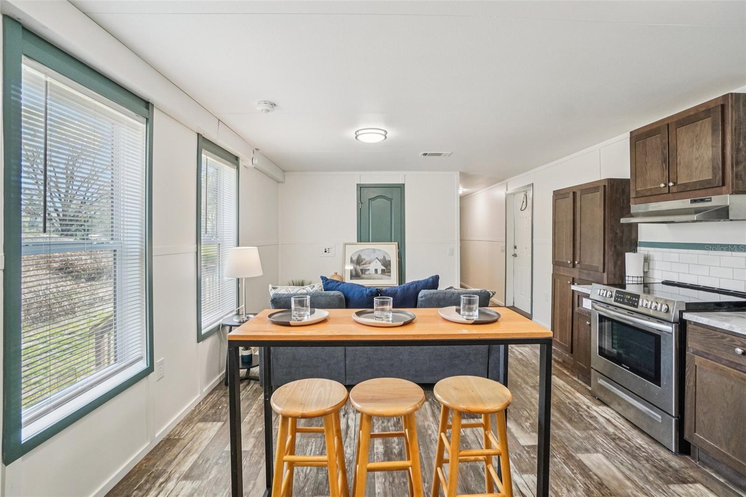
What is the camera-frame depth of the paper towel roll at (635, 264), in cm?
273.0
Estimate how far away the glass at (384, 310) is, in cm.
136.5
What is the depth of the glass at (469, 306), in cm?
138.5
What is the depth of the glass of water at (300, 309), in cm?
137.0
